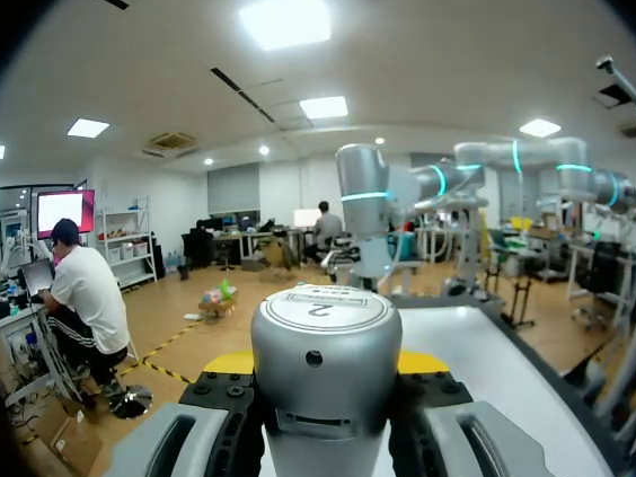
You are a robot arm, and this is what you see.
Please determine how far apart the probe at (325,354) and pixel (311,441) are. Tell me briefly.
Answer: About 0.04 metres.
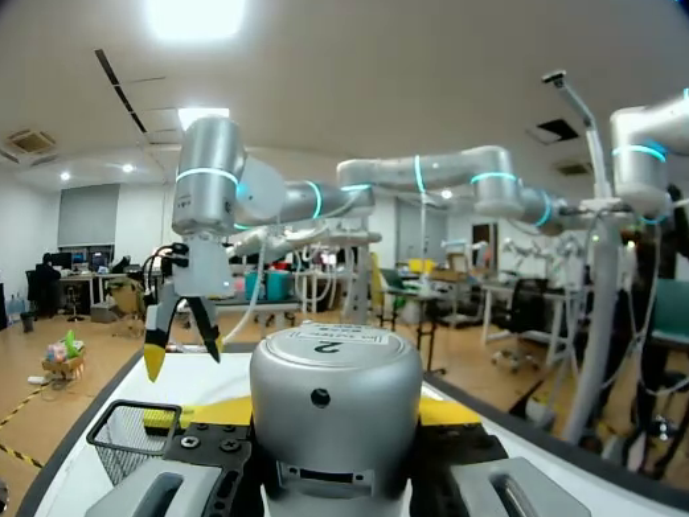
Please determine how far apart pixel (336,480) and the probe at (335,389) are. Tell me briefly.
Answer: About 0.03 metres.
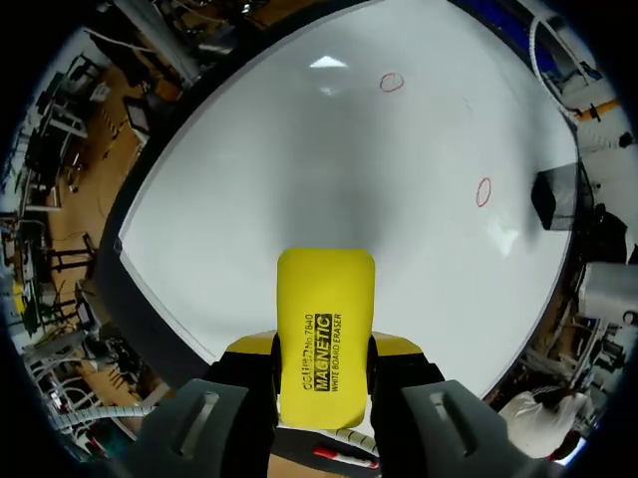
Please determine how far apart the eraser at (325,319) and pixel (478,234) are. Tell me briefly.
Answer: About 0.20 metres.
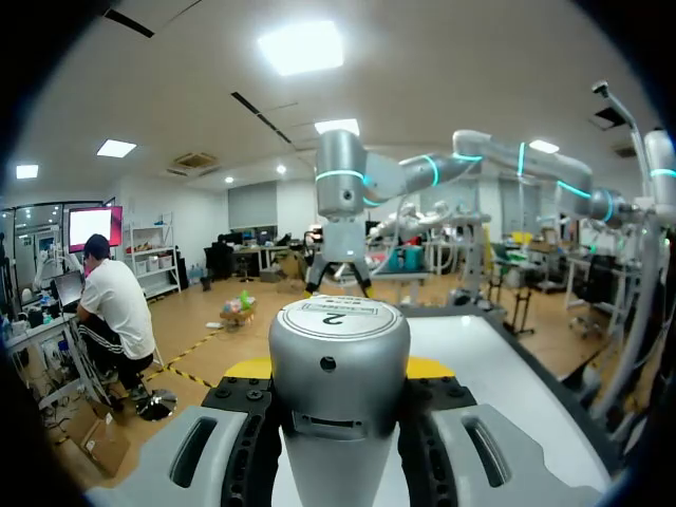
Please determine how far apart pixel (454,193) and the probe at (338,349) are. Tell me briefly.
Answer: About 5.24 metres.
